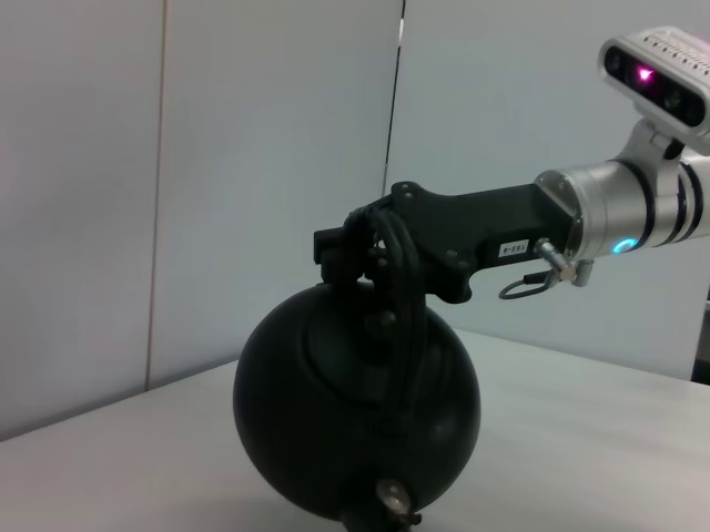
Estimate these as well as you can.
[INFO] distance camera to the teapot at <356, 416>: 294 mm
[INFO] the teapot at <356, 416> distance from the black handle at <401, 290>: 59 mm
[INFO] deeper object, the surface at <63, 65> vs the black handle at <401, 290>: the surface at <63, 65>
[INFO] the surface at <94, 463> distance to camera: 451 mm
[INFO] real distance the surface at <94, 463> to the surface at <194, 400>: 128 mm
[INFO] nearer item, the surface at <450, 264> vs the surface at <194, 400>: the surface at <450, 264>
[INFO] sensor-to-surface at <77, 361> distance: 526 mm
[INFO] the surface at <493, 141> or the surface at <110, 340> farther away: the surface at <493, 141>
